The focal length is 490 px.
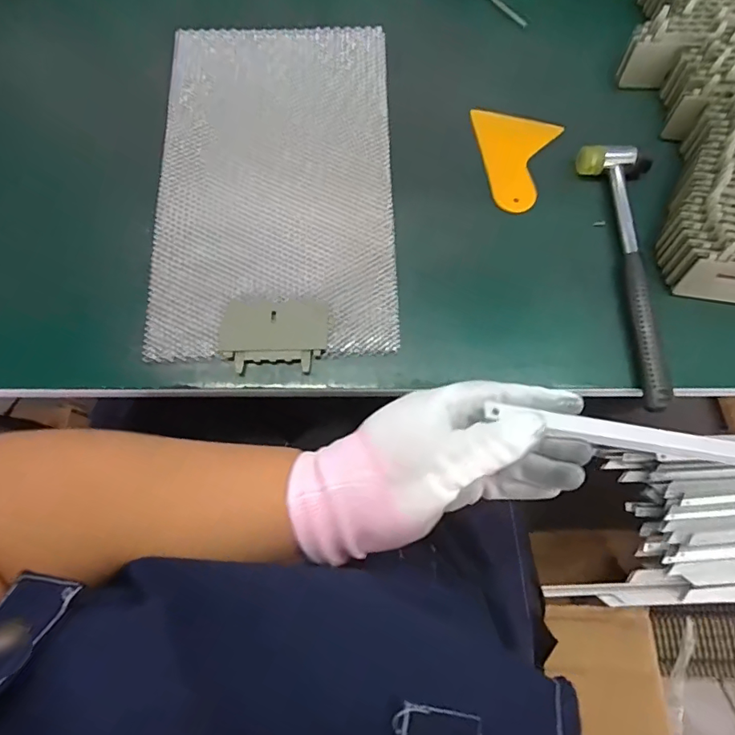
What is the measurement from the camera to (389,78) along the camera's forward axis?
0.463 meters

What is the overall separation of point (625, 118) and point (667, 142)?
45 millimetres

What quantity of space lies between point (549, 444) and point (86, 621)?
225 millimetres

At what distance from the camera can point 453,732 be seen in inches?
6.39

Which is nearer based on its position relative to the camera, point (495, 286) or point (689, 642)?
point (495, 286)

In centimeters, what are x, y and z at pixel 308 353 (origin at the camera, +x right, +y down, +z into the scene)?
(-4.7, -1.1, 38.8)

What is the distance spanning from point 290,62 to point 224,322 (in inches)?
10.86

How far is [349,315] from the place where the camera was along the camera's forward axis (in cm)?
39.9

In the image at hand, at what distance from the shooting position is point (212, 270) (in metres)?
0.414

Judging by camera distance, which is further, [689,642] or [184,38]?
[689,642]

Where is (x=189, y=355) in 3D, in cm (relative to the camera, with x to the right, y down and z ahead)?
(-14.3, -1.0, 39.1)

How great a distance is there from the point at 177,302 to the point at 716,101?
486 millimetres

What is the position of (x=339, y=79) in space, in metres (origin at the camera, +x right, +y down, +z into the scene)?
(-0.028, -0.278, 0.470)

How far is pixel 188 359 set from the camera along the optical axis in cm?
38.9

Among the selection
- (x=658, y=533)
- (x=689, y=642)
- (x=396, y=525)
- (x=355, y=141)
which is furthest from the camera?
(x=689, y=642)

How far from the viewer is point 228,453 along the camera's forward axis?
27.0 cm

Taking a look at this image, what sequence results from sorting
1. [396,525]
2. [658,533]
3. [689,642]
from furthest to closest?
[689,642], [658,533], [396,525]

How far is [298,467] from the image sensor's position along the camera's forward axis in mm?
248

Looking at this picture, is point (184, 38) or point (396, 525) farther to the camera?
point (184, 38)

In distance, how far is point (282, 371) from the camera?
388 millimetres

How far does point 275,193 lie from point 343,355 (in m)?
0.164

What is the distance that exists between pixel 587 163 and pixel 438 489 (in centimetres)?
35.0

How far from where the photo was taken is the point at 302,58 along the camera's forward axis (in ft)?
1.564
